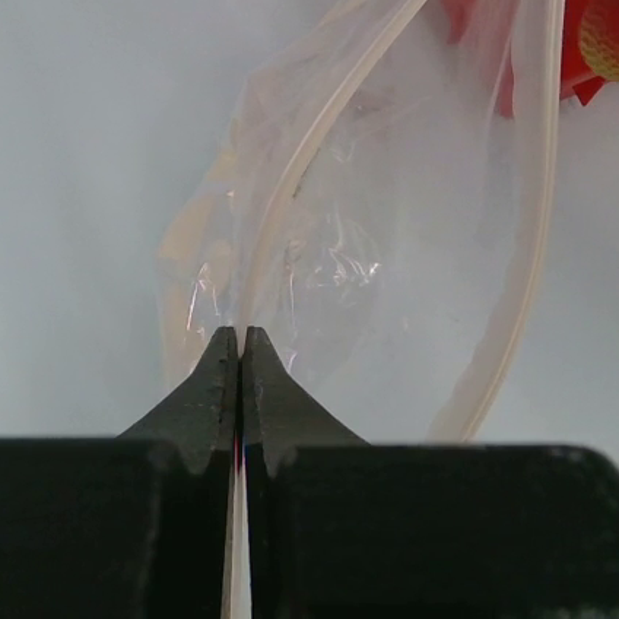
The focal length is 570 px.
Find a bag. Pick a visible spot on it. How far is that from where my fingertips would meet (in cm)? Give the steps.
Where the fingertips would meet: pixel (239, 334), depth ≈ 14.9 cm
Bag: pixel (364, 221), depth ≈ 34.8 cm
Ahead = object depth - fingertip depth = 34.8 - 14.9 = 19.9 cm
Right of the fingertips ≈ 7.4 cm
Down from the fingertips ≈ -4.6 cm
Distance = √(ahead² + right² + down²) = √(19.9² + 7.4² + (-4.6)²) = 21.7 cm
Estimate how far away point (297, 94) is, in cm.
36.1
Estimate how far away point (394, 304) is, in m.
0.339
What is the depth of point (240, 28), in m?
0.385
